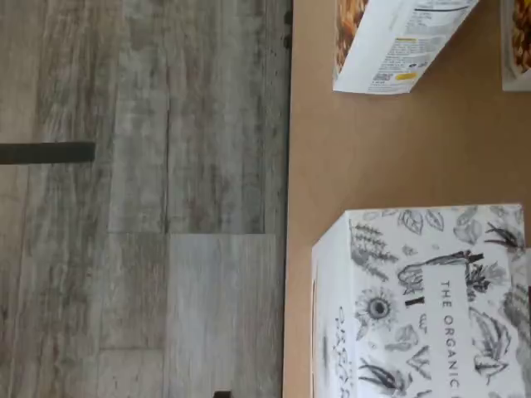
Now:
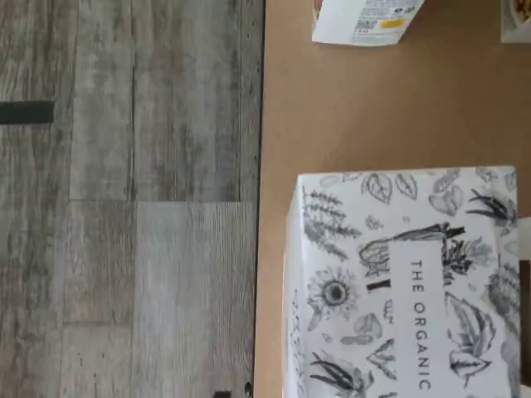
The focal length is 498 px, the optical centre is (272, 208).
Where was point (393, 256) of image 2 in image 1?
[426, 278]
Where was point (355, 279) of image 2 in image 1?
[395, 297]
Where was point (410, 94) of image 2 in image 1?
[422, 138]
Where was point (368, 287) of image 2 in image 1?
[406, 303]
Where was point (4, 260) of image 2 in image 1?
[45, 289]
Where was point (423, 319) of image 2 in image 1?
[452, 329]
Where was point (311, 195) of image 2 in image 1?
[356, 227]
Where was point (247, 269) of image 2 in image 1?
[271, 296]
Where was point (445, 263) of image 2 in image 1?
[468, 283]
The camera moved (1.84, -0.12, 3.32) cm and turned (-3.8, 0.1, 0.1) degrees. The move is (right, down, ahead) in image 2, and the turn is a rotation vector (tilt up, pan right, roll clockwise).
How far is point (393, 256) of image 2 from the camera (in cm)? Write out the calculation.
In image 1: (426, 278)
Lens distortion: small
With the camera's turn undone = (426, 278) rotated by (3.8, -0.1, -0.1) degrees = (424, 244)
Disparity in x = 424 - 393 = 31 px
Pixels from centre = 424 - 272 = 152 px
Depth = (focal length · move right - pixels from centre · move ahead) / disparity = (498 · 1.84 - 152 · 3.32) / 31 = (916.32 - 504.64) / 31 = 411.68 / 31 = 13.3 cm
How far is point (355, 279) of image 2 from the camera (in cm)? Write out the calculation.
In image 1: (395, 297)
Lens distortion: small
With the camera's turn undone = (395, 297) rotated by (3.8, -0.1, -0.1) degrees = (393, 263)
Disparity in x = 393 - 355 = 38 px
Pixels from centre = 393 - 272 = 121 px
Depth = (focal length · move right - pixels from centre · move ahead) / disparity = (498 · 1.84 - 121 · 3.32) / 38 = (916.32 - 401.72) / 38 = 514.6 / 38 = 13.5 cm
